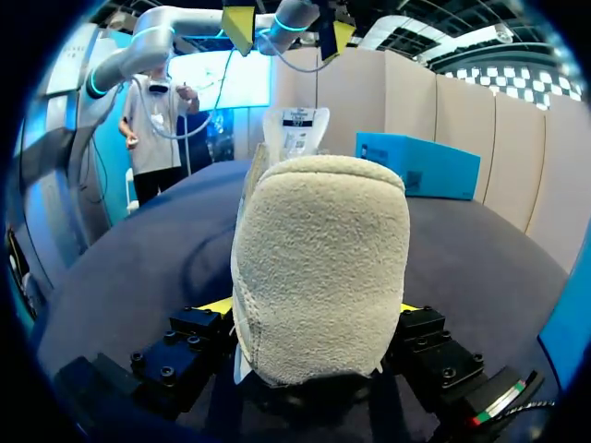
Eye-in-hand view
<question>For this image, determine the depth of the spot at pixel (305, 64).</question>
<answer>The photo places the spot at pixel (305, 64) at a depth of 145.9 centimetres.</answer>
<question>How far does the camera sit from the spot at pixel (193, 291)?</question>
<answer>The spot at pixel (193, 291) lies at roughly 15.5 centimetres from the camera.</answer>
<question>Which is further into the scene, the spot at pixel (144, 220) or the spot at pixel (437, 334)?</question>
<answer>Given the spot at pixel (144, 220) and the spot at pixel (437, 334), the farther one from the lens is the spot at pixel (144, 220).</answer>
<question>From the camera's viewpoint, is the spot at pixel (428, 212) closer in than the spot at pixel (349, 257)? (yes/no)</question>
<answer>no</answer>
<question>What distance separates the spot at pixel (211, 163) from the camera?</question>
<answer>Looking through the camera, the spot at pixel (211, 163) is about 192.1 centimetres away.</answer>
